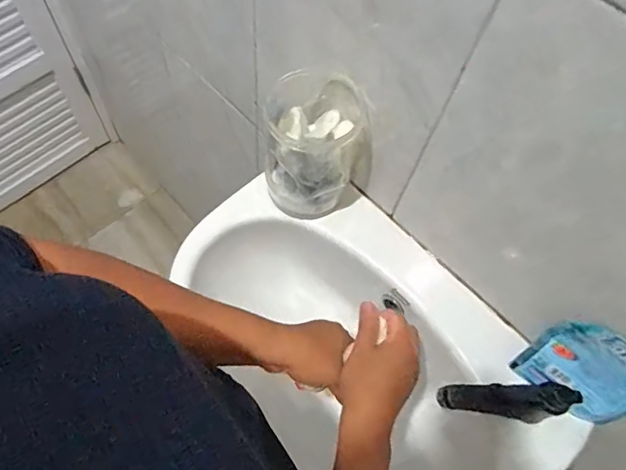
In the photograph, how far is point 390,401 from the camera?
1.407 feet

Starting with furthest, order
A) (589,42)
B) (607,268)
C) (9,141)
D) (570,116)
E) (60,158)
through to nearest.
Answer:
(60,158) → (9,141) → (607,268) → (570,116) → (589,42)

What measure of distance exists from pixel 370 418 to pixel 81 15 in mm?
1189

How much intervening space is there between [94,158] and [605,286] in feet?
4.857

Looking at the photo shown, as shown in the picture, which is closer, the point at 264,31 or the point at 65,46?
the point at 264,31

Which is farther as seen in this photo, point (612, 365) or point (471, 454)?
point (471, 454)

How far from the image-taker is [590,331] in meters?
0.458

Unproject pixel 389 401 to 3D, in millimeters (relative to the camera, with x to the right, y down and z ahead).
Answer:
(64, 144, 429)

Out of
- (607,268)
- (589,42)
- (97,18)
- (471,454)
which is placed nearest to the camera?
(589,42)

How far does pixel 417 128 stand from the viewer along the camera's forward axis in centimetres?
46.4

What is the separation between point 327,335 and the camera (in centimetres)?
47.1

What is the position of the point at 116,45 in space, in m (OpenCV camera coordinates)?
(-0.541, -0.518, 1.284)

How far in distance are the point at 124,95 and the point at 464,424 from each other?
1.304 meters

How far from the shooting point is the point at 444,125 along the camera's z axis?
0.433 meters

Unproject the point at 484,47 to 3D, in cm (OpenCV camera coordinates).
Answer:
(11.9, -13.3, 36.1)

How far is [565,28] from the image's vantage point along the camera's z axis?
1.026 feet

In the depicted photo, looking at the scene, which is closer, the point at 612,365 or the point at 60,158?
the point at 612,365

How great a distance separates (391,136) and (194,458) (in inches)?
13.35

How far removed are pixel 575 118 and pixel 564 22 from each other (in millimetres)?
65

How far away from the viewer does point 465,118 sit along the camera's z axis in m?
0.410

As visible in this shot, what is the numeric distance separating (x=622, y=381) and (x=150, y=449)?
409 millimetres

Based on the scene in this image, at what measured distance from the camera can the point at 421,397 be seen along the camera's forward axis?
61.5 centimetres

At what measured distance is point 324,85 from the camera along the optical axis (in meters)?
0.520
